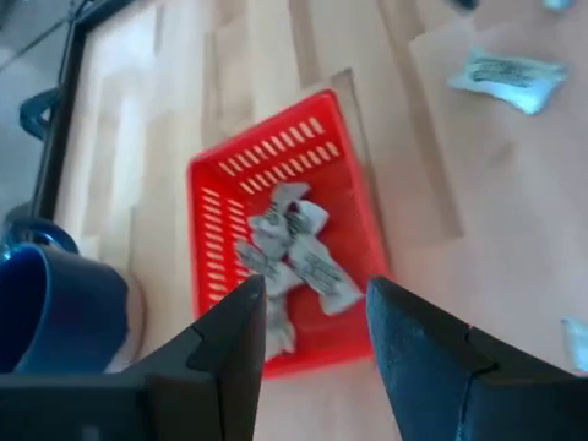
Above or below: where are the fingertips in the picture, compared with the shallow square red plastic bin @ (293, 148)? below
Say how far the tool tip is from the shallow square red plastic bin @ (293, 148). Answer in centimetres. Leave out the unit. 17.1
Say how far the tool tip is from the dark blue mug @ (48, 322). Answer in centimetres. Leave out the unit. 21.7
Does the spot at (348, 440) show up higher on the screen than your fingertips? no
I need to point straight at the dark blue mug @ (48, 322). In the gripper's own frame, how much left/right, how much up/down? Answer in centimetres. left 15.9 and down 8.9
